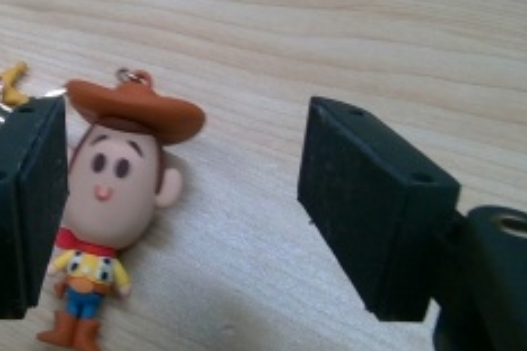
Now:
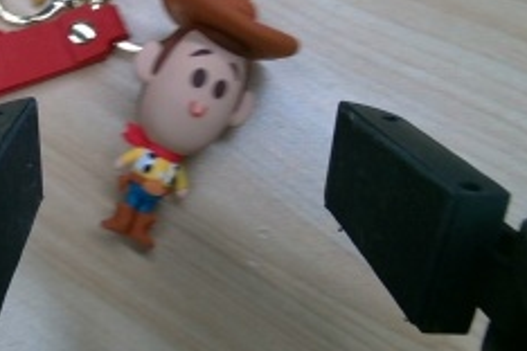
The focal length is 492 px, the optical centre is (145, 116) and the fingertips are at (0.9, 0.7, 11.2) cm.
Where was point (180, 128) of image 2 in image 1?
[102, 219]
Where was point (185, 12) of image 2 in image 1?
[92, 109]
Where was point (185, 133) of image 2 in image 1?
[110, 223]
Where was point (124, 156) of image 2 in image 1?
[57, 260]
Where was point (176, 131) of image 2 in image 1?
[100, 223]
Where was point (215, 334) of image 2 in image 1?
out of view
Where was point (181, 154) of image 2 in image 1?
[114, 248]
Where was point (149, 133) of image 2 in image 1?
[77, 233]
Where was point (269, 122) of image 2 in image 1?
[215, 212]
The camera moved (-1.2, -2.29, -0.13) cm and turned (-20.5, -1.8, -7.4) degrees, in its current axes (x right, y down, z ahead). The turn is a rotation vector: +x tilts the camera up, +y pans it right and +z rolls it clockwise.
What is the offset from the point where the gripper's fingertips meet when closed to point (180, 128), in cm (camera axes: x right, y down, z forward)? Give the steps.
In image 1: (102, 219)
Lens distortion: small
Without the rotation = (102, 219) rotated by (20.5, 1.8, 7.4) degrees = (117, 36)
Shift in y = 36 - 128 = -92 px
Pixels from centre = 36 - 116 = -80 px
Depth = (focal length * move down - pixels from centre * move ahead) / shift = (492 * (-2.29) - (-80) * (-0.13)) / (-92) = (-1126.68 - 10.4) / (-92) = -1137.08 / (-92) = 12.4 cm
Right of the camera = (x - centre x) * depth / focal length = (180 - 145) * 12.4 / 492 = 0.9 cm
Down from the camera = (y - centre y) * depth / focal length = (128 - 116) * 12.4 / 492 = 0.3 cm
From the fingertips = (right, down, depth) - fingertips = (0.9, 0.3, 12.4) - (0.9, 0.7, 11.2) = (0.0, -0.4, 1.2) cm
Between the fingers? maybe
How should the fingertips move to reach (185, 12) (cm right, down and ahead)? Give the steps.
In image 1: (92, 109)
Lens distortion: small
Without the rotation = (92, 109) rotated by (20.5, 1.8, 7.4) degrees = (118, -82)
Shift in y = -82 - 12 = -94 px
Pixels from centre = -82 - 116 = -198 px
Depth = (focal length * move down - pixels from centre * move ahead) / shift = (492 * (-2.29) - (-198) * (-0.13)) / (-94) = (-1126.68 - 25.74) / (-94) = -1152.42 / (-94) = 12.3 cm
Right of the camera = (x - centre x) * depth / focal length = (185 - 145) * 12.3 / 492 = 1.0 cm
Down from the camera = (y - centre y) * depth / focal length = (12 - 116) * 12.3 / 492 = -2.6 cm
From the fingertips = (right, down, depth) - fingertips = (1.0, -2.6, 12.3) - (0.9, 0.7, 11.2) = (0.1, -3.3, 1.1) cm
Between the fingers? no
